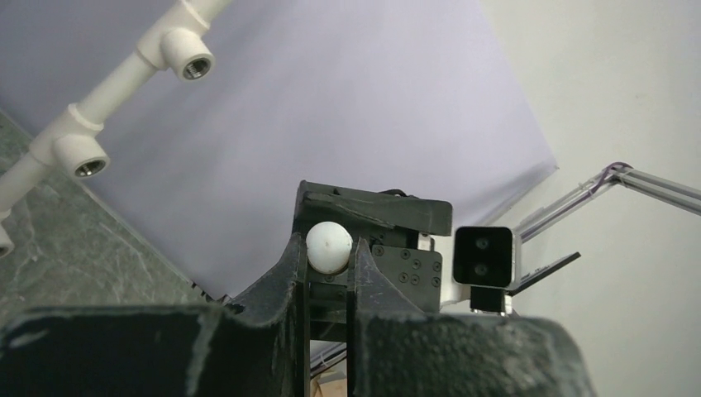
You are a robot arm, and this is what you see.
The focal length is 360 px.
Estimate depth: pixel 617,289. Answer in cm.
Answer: 116.3 cm
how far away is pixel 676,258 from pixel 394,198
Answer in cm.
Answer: 138.0 cm
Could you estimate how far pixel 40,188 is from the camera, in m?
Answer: 0.645 m
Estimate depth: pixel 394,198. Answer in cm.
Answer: 20.8 cm
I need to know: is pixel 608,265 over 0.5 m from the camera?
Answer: Yes
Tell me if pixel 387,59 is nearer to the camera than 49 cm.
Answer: No
